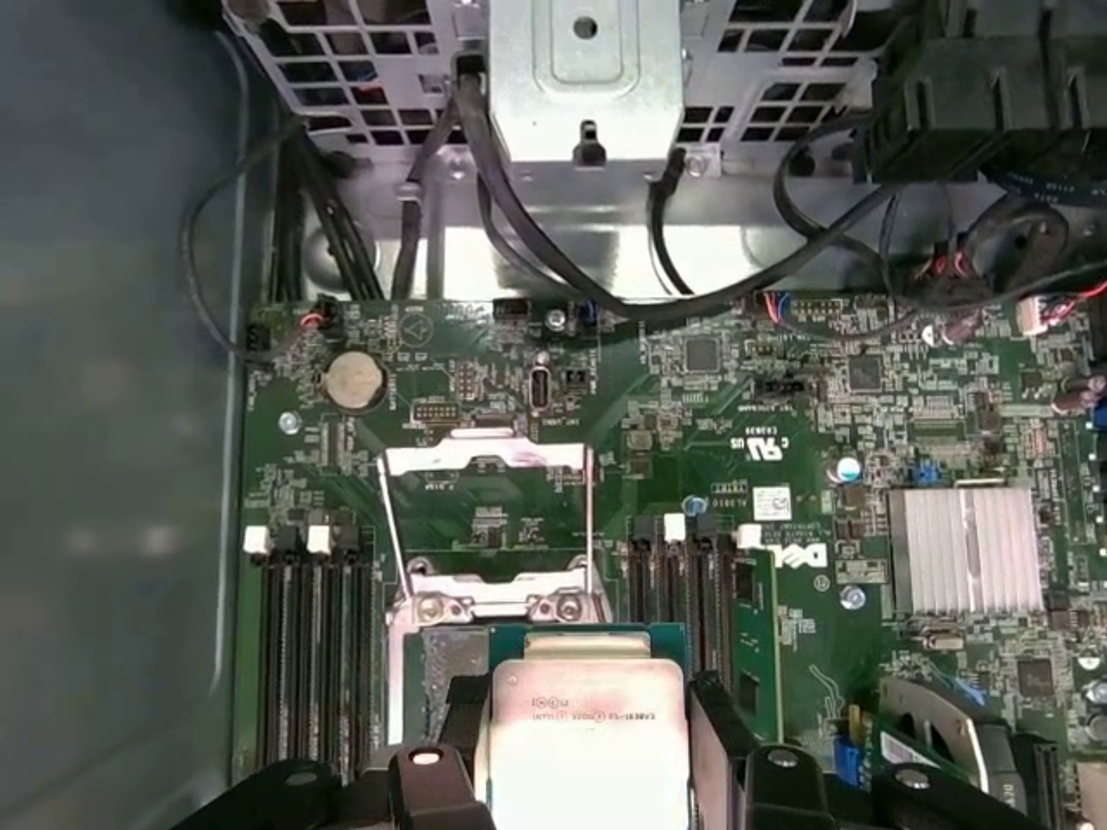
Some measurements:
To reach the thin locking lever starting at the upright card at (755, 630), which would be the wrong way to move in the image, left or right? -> right
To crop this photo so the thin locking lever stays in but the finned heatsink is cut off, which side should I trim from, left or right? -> right
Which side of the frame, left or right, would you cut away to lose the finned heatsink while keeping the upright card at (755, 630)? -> right
